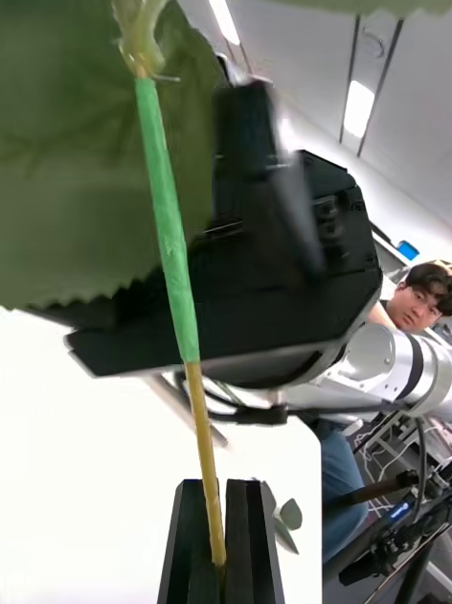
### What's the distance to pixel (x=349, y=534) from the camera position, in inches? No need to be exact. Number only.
50

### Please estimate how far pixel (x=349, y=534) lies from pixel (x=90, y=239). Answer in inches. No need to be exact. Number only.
59

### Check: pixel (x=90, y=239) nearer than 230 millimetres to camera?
yes

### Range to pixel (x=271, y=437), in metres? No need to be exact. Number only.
0.78

